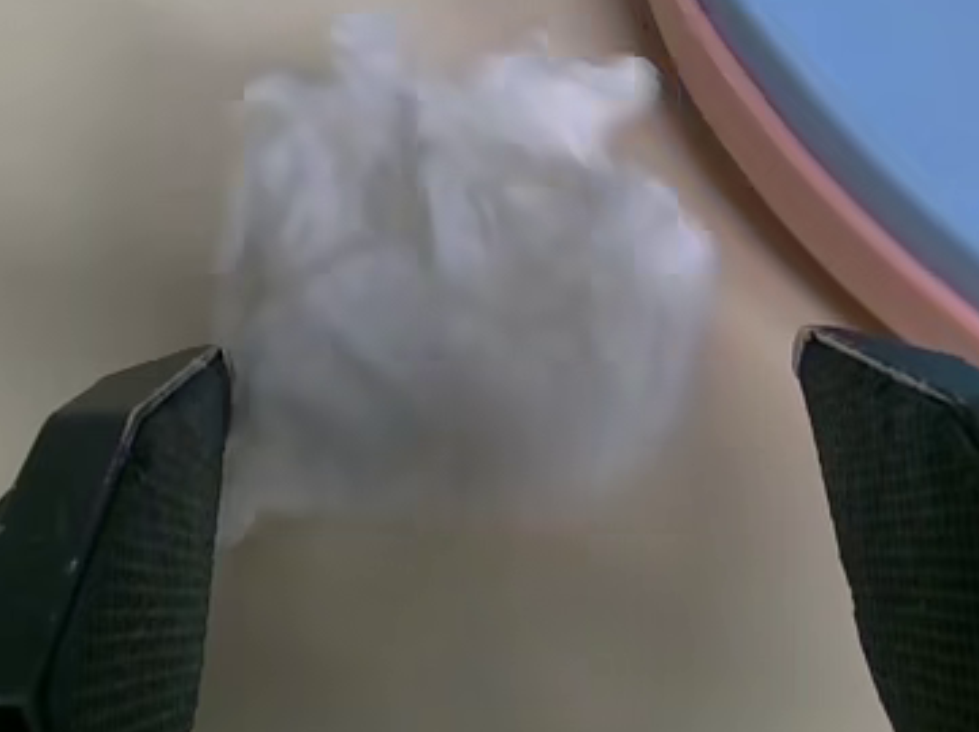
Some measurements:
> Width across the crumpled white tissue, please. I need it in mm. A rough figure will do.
My estimate is 50 millimeters.
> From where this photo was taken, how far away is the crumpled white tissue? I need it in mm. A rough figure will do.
Depth: 100 millimeters.
